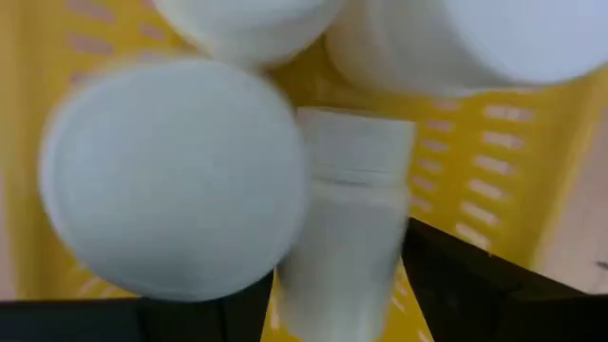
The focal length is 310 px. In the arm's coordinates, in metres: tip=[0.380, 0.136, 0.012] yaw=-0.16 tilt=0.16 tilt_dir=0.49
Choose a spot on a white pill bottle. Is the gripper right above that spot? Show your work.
White pill bottle: at (338, 265)
Spot straight below the gripper: (335, 228)
Gap right in the picture ~ -0.004 m
Gap up in the picture ~ 0.000 m
Picture right, in the arm's axes = (cos(yaw), sin(yaw)) = (cos(-0.16), sin(-0.16)) = (0.987, -0.159)
Picture up, in the arm's axes = (-sin(yaw), cos(yaw)) = (0.159, 0.987)
Move = gap right * picture right + gap up * picture up = -0.004 * (0.987, -0.159) + 0.000 * (0.159, 0.987) = (-0.004, 0.001) m
Goal = tip + move = (0.380, 0.136) + (-0.004, 0.001) = (0.376, 0.137) m
Length of the move = sqrt((-0.004)**2 + 0.001**2) = 0.004 m
Lined up (within 0.02 m)? 0.004 < 0.02, so yes
